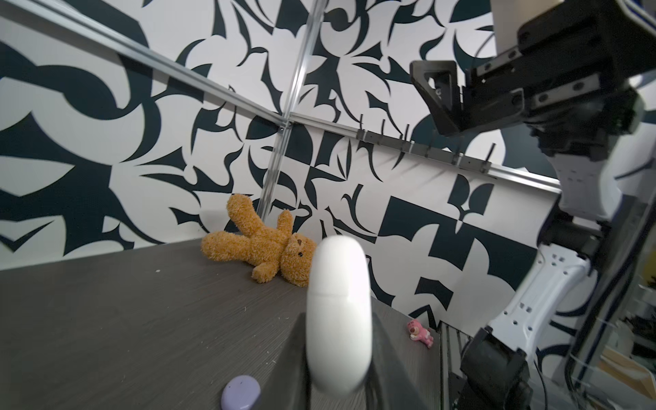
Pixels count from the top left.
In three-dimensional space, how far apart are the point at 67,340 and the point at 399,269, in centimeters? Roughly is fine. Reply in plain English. Measured point to point, the point at 67,340 and the point at 399,269 are 71cm apart.
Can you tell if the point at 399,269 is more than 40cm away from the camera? Yep.
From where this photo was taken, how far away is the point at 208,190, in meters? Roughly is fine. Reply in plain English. The distance between the lens and the point at 208,190 is 0.72m.
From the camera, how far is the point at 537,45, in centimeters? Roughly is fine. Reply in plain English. Seen from the camera, the point at 537,45 lies at a depth of 18cm.
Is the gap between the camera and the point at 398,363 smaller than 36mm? Nope.
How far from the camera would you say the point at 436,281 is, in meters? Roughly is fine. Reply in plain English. The range from the camera to the point at 436,281 is 0.69m.
